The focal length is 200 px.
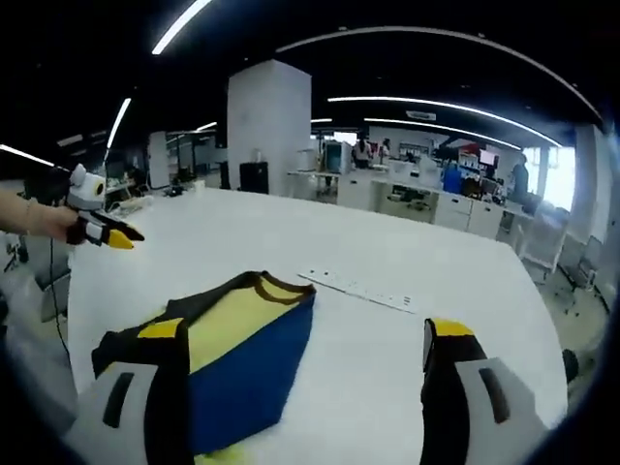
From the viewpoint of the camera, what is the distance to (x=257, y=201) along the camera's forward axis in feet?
3.74

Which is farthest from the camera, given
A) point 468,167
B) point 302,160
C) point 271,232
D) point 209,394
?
point 468,167

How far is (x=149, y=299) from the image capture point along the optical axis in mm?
356

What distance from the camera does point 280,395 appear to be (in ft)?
0.66

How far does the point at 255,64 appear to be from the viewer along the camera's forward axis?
231.8 centimetres

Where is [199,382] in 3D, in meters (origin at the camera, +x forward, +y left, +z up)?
(0.196, 0.145, -0.202)

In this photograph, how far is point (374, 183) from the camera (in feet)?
7.64

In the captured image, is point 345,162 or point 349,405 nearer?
point 349,405

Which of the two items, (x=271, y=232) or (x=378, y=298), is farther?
(x=271, y=232)

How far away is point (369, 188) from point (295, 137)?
1.59m

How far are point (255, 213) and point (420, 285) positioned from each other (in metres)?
0.75

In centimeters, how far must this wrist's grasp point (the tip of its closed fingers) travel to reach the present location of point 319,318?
24.8

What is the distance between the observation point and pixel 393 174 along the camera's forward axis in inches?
80.57

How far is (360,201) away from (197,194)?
1714 millimetres

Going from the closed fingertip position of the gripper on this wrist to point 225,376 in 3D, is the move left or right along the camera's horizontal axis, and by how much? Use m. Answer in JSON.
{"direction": "left", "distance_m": 0.121}

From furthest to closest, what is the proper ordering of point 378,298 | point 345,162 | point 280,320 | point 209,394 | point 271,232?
point 345,162, point 271,232, point 378,298, point 280,320, point 209,394

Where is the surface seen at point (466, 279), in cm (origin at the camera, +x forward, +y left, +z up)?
(42.3, -43.6, -12.5)

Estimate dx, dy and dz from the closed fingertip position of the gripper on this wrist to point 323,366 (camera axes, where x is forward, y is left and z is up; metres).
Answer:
(0.130, -0.014, -0.142)

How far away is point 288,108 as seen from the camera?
2.70 metres

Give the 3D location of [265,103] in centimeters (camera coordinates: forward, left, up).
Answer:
(248.5, 57.5, 187.6)

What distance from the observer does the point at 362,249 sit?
60.6 centimetres

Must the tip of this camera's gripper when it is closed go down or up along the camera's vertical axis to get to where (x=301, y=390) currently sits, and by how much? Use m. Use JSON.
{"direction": "down", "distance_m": 0.157}

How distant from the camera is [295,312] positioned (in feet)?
1.12

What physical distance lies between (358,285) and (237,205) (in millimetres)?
840

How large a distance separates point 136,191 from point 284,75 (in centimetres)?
440.2

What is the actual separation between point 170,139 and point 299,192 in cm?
494.6

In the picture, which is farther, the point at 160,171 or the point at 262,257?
the point at 160,171
